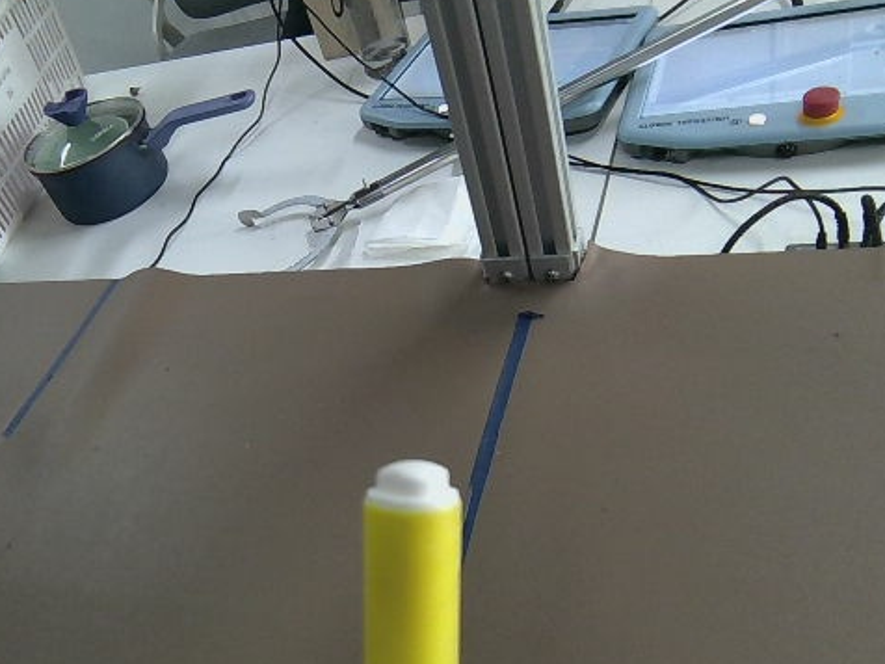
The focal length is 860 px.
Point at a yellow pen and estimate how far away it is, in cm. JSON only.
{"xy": [413, 503], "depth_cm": 12.4}
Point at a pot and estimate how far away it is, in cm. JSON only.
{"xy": [99, 162], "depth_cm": 105.7}
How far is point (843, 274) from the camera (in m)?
0.53
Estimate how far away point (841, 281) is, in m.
0.52
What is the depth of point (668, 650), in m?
0.41
